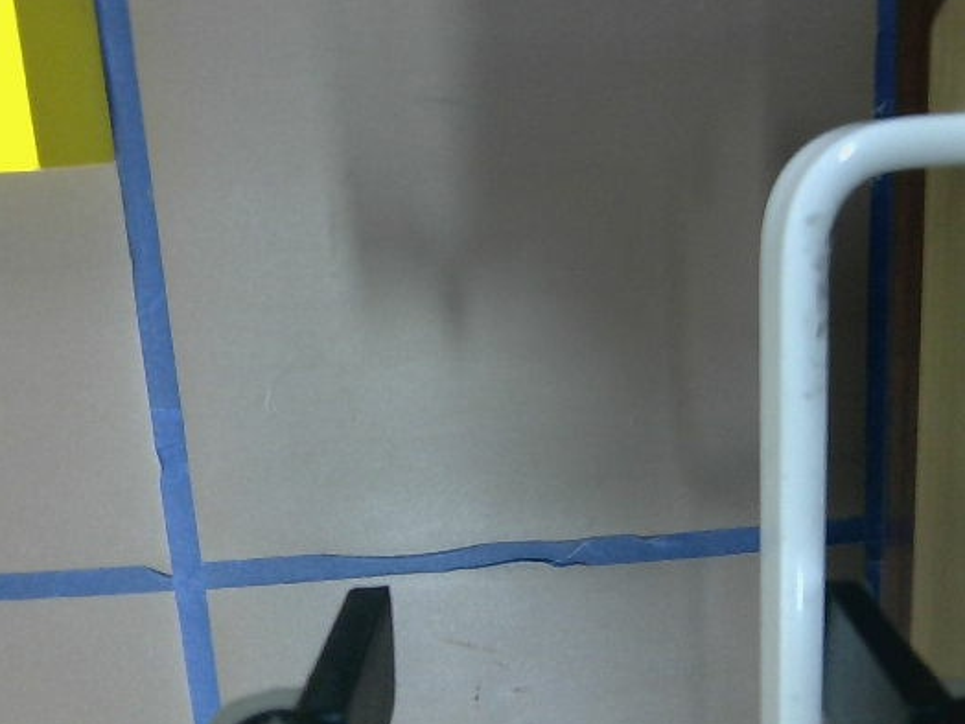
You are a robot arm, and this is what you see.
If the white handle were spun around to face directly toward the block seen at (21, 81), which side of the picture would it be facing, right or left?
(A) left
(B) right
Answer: (A)
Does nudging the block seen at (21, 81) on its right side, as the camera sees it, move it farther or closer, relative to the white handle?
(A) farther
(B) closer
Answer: (A)
